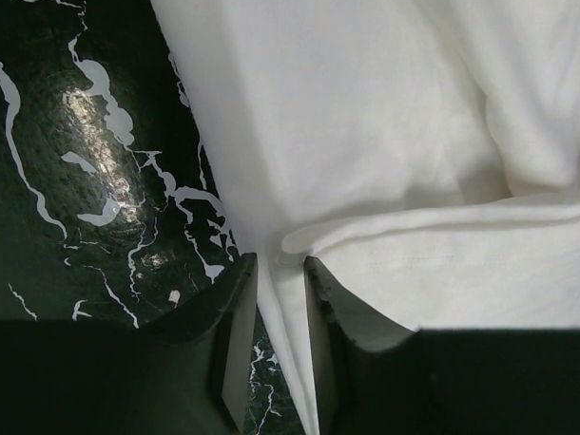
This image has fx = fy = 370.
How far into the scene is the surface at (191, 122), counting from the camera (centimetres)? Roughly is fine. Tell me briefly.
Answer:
Roughly 13 cm from the viewpoint.
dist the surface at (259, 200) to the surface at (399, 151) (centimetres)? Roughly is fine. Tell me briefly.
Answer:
Roughly 6 cm in a straight line.
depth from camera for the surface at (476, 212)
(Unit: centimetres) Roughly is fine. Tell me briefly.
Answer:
I'd say 16 cm.
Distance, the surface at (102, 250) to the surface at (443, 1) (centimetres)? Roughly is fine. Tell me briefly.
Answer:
Around 15 cm.
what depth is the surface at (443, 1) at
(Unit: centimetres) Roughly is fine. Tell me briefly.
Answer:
Close to 12 cm.
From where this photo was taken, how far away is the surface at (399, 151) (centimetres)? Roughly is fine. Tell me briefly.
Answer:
Around 15 cm.
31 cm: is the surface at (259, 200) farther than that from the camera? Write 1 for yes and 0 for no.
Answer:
0
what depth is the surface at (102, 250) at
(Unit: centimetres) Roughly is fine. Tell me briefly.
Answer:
I'd say 14 cm.
